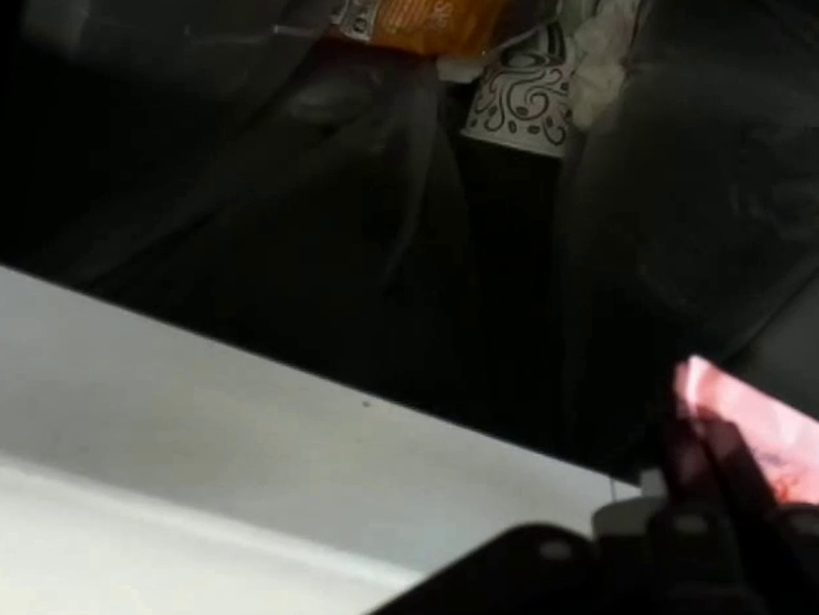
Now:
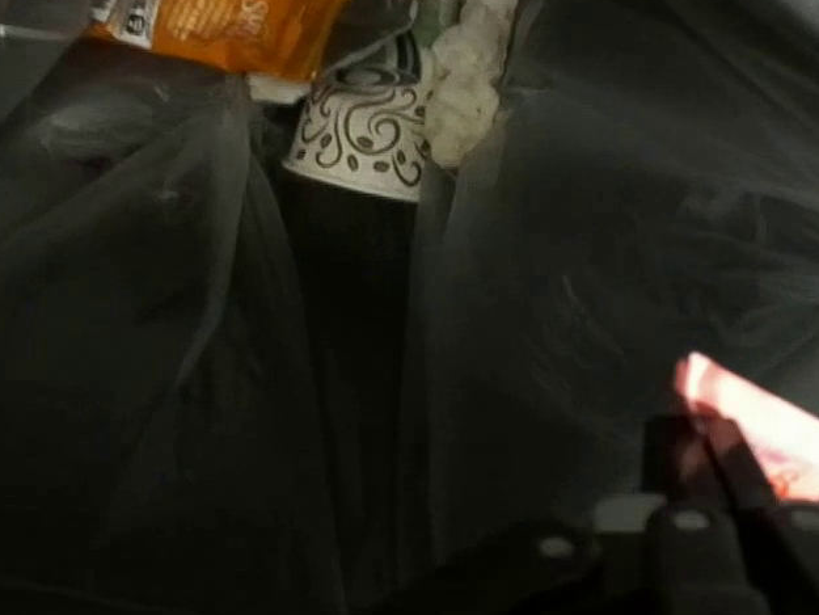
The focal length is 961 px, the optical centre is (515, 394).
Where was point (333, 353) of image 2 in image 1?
[494, 272]
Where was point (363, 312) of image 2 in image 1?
[517, 243]
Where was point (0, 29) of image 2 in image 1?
[275, 28]
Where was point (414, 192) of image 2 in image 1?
[559, 149]
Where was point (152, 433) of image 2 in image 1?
[362, 319]
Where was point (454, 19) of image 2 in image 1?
[591, 13]
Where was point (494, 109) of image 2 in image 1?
[620, 81]
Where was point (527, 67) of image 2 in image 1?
[646, 46]
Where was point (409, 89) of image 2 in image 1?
[556, 69]
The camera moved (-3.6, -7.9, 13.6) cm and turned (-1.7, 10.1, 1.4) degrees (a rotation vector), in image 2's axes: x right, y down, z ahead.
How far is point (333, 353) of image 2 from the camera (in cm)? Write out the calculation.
In image 1: (494, 272)
Lens distortion: small
Without the rotation = (494, 272) rotated by (1.7, -10.1, -1.4) degrees = (318, 243)
Disparity in y = 243 − 353 = -110 px
Pixels from centre = 243 − 394 = -151 px
Depth = (focal length × move down − pixels from centre × move ahead) / disparity = (961 × (-7.9) − (-151) × 13.6) / (-110) = (-7591.9 − (-2053.6)) / (-110) = -5538.3 / (-110) = 50.3 cm
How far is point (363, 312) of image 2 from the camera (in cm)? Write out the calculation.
In image 1: (517, 243)
Lens distortion: small
Without the rotation = (517, 243) rotated by (1.7, -10.1, -1.4) degrees = (341, 213)
Disparity in y = 213 − 312 = -99 px
Pixels from centre = 213 − 394 = -181 px
Depth = (focal length × move down − pixels from centre × move ahead) / disparity = (961 × (-7.9) − (-181) × 13.6) / (-99) = (-7591.9 − (-2461.6)) / (-99) = -5130.3 / (-99) = 51.8 cm
